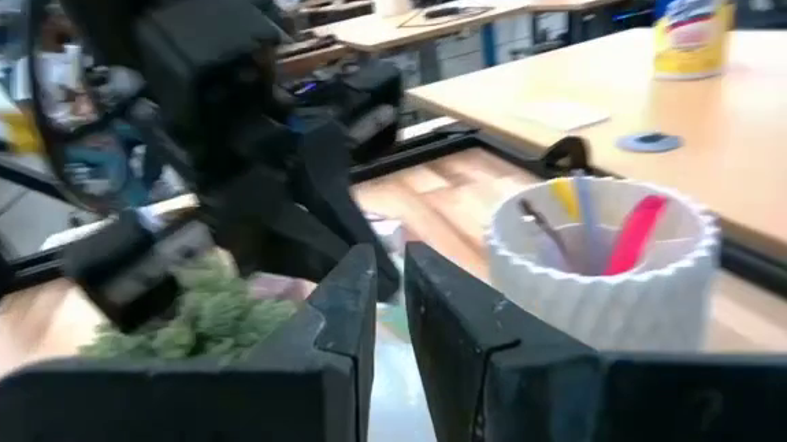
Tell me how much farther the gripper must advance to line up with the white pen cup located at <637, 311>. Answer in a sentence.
The along-axis distance from the fingertips to the white pen cup located at <637, 311> works out to 8.3 centimeters.

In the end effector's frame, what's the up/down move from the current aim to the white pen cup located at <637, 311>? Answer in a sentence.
On the wrist cam picture, the white pen cup located at <637, 311> is away from where the fingers aim, vertically, by 7.1 centimeters down.

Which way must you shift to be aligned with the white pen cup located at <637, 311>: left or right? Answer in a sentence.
For alignment with the white pen cup located at <637, 311>, the direction of travel is right.

